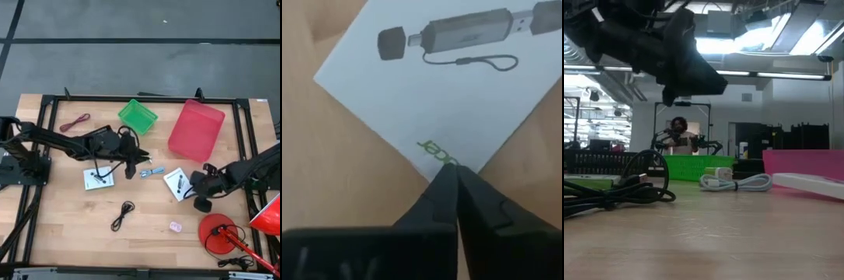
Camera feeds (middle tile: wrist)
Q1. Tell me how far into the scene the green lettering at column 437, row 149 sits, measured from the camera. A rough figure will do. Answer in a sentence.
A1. In this image, the depth of the green lettering at column 437, row 149 is roughly 0.11 meters.

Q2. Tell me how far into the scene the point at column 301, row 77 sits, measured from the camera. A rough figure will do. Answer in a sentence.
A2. In this image, the depth of the point at column 301, row 77 is roughly 0.13 meters.

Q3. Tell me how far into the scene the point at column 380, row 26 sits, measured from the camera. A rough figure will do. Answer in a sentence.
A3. In this image, the depth of the point at column 380, row 26 is roughly 0.11 meters.

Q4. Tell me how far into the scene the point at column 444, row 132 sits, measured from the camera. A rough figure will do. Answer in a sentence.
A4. In this image, the depth of the point at column 444, row 132 is roughly 0.10 meters.

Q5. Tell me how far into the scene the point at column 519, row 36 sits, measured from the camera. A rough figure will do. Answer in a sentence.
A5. In this image, the depth of the point at column 519, row 36 is roughly 0.10 meters.

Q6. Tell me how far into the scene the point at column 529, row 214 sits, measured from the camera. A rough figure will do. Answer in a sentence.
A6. In this image, the depth of the point at column 529, row 214 is roughly 0.07 meters.

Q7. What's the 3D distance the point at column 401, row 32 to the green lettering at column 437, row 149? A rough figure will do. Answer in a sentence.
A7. The distance of the point at column 401, row 32 from the green lettering at column 437, row 149 is about 0.05 meters.

